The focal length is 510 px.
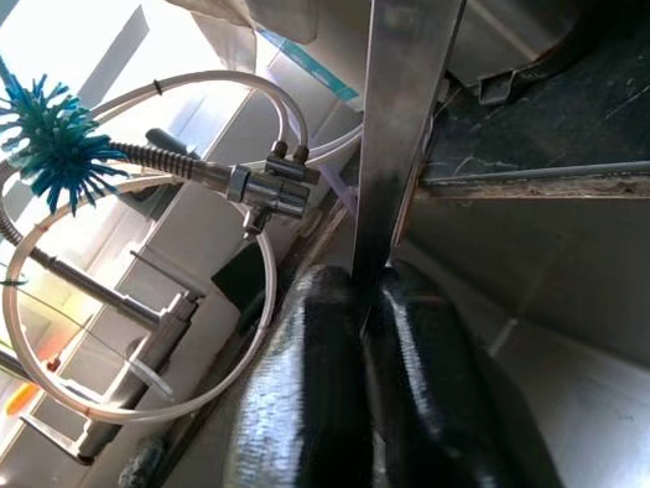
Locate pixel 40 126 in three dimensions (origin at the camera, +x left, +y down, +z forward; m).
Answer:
(0.173, -0.071, 0.298)

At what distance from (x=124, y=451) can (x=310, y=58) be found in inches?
15.81

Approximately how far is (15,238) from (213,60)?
0.824ft

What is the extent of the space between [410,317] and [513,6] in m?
0.214

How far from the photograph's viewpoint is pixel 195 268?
1.610 feet

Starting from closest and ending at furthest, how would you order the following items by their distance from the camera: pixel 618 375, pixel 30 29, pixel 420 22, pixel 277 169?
pixel 420 22 < pixel 277 169 < pixel 618 375 < pixel 30 29

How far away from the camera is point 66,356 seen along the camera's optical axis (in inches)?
18.07

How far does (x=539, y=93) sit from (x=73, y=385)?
446mm

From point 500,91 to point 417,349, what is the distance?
0.244m

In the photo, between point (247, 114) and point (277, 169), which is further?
point (247, 114)

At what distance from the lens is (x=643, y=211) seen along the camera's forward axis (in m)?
0.169

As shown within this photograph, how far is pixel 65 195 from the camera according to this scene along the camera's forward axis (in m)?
0.412

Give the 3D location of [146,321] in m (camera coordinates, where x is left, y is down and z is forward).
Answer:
(0.163, 0.071, 0.448)

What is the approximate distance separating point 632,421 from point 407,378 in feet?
1.226

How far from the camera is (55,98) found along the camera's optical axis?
0.306m

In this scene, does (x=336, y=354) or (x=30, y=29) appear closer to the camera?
(x=336, y=354)

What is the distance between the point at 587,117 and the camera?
201mm

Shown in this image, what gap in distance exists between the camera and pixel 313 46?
379 millimetres

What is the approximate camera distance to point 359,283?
97 mm

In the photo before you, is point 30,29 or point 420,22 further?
point 30,29

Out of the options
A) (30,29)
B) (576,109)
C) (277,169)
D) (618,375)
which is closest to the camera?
(576,109)

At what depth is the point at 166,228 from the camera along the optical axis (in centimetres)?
48.5

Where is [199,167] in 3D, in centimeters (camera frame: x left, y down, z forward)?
(8.2, -5.0, 32.4)
